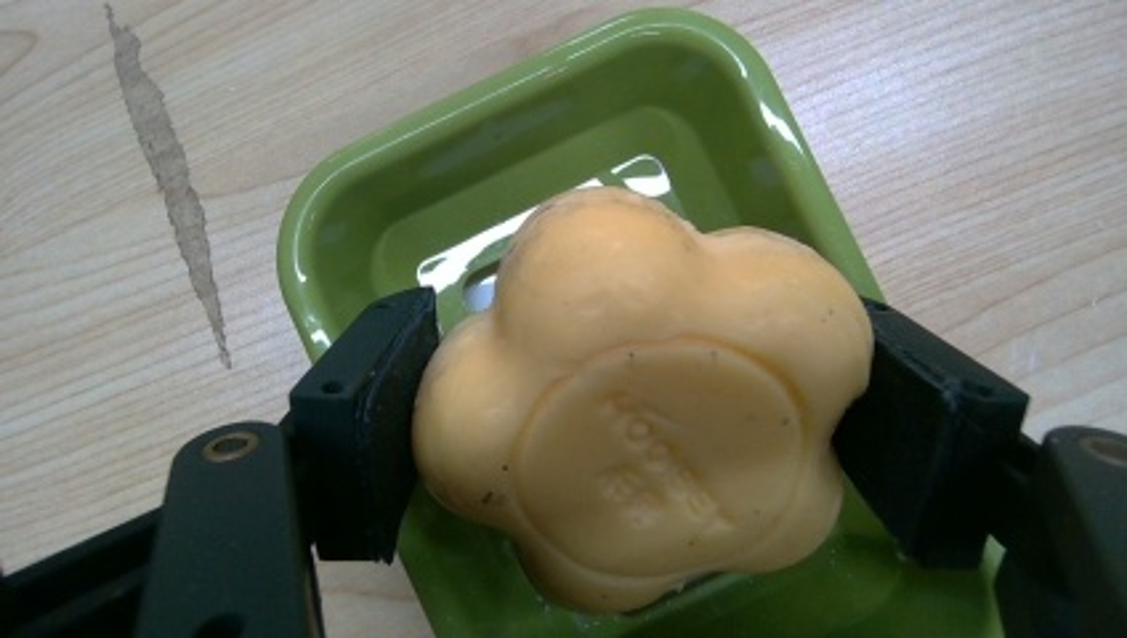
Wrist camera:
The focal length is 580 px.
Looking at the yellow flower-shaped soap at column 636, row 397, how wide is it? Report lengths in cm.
5.2 cm or so.
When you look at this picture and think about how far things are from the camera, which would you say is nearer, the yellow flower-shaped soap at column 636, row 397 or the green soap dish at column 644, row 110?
The yellow flower-shaped soap is closer.
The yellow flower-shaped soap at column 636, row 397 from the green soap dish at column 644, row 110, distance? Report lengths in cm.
About 7.3 cm apart.
